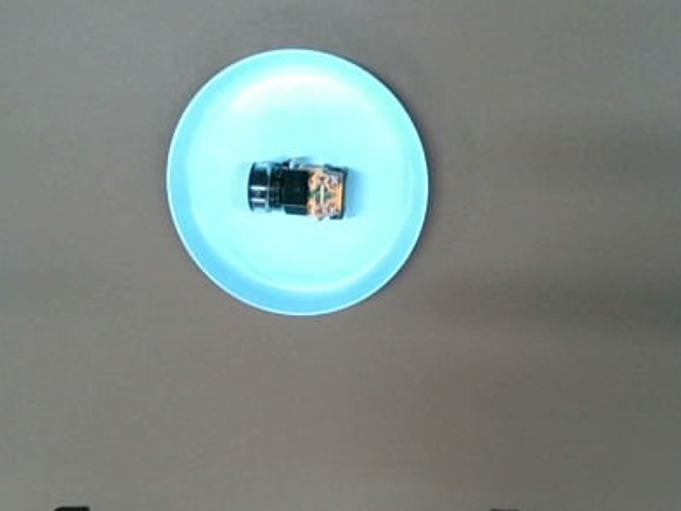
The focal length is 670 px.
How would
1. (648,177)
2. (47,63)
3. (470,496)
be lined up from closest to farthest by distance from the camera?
(648,177) → (47,63) → (470,496)

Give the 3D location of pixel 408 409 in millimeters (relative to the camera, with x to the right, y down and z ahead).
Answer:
(53, 121, 523)

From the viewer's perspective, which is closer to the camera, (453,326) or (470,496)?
(453,326)

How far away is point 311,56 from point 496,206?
0.538 feet

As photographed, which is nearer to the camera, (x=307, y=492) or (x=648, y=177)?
(x=648, y=177)

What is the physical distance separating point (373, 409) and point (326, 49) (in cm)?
27.2

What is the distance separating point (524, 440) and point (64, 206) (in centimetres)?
40.1

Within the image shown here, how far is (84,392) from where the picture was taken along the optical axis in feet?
1.836

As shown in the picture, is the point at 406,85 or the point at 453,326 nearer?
the point at 406,85

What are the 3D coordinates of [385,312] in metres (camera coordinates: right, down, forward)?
(0.034, 0.044, 0.506)

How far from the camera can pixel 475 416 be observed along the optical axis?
1.695 feet

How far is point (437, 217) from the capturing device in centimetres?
48.4

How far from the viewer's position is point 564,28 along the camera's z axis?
443 millimetres

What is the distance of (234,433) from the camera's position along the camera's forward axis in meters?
0.549

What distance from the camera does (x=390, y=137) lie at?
467 millimetres

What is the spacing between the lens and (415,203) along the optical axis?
0.469 meters

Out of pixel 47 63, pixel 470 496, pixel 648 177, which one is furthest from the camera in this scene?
pixel 470 496

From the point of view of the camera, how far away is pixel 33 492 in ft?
1.946

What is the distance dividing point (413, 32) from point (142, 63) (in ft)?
0.631

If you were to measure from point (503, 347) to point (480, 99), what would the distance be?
18.0cm

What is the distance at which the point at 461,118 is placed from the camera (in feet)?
1.527

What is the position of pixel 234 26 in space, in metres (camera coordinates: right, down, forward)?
(-0.073, -0.157, 0.471)

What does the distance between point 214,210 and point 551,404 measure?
293 mm
